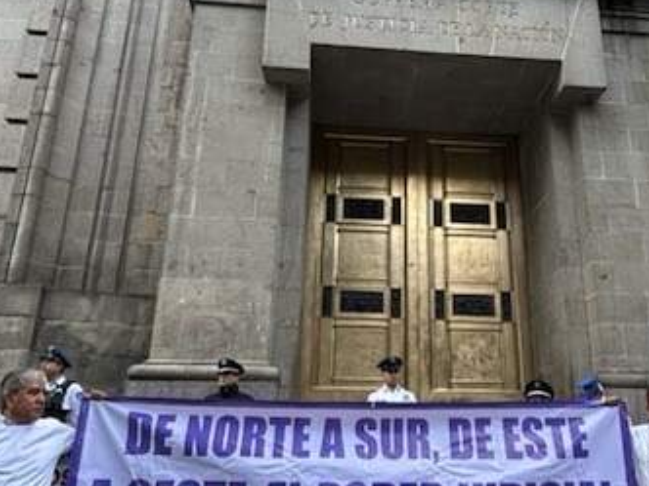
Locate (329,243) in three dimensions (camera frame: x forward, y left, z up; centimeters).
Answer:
(911, -13, 0)

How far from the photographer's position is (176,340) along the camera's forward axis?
271 inches

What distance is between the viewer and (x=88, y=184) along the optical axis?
8.93 m

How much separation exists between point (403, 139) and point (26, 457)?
23.1 ft

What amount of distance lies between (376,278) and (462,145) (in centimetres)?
253

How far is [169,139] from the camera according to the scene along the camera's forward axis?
9.26 meters

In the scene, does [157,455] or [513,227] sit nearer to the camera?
[157,455]

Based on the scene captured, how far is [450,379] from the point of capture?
8382mm

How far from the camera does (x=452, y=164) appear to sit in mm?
9622

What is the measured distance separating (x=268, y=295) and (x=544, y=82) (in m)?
4.58

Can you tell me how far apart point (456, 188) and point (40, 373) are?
6.62 meters

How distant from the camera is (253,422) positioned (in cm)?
433

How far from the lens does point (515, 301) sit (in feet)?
28.6

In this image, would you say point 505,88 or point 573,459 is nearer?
point 573,459

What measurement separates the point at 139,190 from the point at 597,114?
20.1ft

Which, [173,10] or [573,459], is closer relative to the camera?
[573,459]

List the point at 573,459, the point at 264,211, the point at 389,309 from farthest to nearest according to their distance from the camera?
the point at 389,309
the point at 264,211
the point at 573,459

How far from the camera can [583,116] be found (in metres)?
7.97

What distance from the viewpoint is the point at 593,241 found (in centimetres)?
741

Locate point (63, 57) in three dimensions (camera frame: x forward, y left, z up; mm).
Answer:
(9316, 3496, 2551)

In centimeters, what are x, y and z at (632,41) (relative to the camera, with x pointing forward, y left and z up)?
(835, -424, 275)

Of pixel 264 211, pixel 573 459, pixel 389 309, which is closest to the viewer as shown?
pixel 573 459

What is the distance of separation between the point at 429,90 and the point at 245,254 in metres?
3.46
